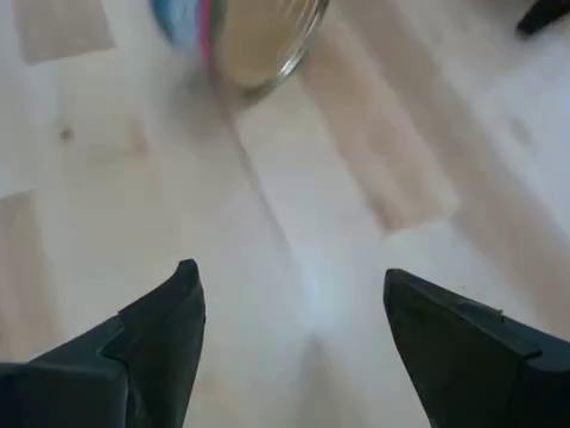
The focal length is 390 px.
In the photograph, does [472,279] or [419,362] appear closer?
[419,362]

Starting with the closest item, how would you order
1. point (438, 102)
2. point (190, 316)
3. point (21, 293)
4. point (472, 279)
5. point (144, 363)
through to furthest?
point (144, 363)
point (190, 316)
point (21, 293)
point (472, 279)
point (438, 102)

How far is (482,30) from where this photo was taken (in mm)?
246

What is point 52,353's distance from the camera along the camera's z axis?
0.058m

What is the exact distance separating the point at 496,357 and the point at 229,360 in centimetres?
10.1

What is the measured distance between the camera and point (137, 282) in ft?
0.490

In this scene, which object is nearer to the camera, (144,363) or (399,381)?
(144,363)

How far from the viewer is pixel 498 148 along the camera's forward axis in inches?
8.11

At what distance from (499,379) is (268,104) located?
163mm

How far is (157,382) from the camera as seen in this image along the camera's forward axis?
0.069 m

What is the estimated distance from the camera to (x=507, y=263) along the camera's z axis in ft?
0.582

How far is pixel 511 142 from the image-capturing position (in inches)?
8.22

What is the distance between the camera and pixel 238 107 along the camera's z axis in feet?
0.635

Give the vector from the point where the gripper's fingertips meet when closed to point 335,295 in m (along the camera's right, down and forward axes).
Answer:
(0.016, 0.014, 0.050)

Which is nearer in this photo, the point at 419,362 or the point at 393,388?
the point at 419,362

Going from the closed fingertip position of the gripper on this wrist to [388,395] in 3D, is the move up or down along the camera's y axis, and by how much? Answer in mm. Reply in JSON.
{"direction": "down", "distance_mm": 49}

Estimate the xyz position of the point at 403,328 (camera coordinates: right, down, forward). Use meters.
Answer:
(0.029, 0.028, 0.096)

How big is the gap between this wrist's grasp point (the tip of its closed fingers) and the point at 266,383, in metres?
0.055

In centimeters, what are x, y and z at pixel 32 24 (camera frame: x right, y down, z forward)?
(-13.6, -10.2, 19.8)

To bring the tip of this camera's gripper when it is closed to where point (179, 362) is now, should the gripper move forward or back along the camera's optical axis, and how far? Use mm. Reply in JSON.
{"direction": "back", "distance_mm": 28}

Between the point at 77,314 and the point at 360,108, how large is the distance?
163 millimetres

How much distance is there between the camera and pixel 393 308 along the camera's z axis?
3.99 inches

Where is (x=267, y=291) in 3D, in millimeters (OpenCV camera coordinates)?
(-7, 32, 156)

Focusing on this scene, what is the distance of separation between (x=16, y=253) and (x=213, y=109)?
4.25 inches

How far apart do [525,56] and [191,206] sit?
0.221 m

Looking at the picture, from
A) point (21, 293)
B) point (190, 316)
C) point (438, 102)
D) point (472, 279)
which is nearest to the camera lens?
point (190, 316)

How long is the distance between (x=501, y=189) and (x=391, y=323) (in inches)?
5.02
